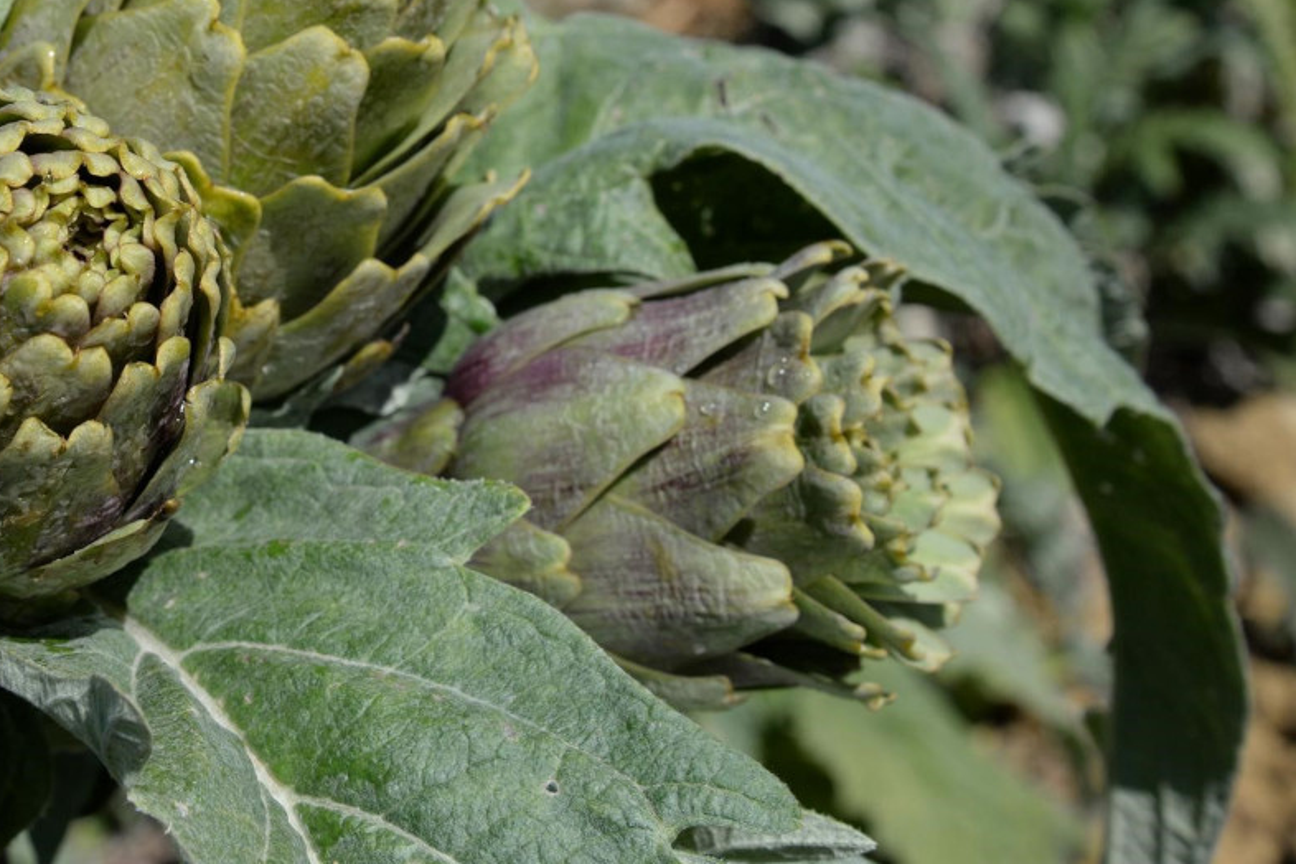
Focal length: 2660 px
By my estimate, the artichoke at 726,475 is 44 centimeters from the camera.
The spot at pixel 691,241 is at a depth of 50 centimeters.
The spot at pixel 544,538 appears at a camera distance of 44 centimeters.
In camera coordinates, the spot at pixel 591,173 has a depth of 49 centimeters.
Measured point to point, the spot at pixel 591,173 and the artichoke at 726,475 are 7 centimeters apart.
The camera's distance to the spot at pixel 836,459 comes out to 43 centimeters.
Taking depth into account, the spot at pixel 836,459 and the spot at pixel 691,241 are 8 centimeters apart.
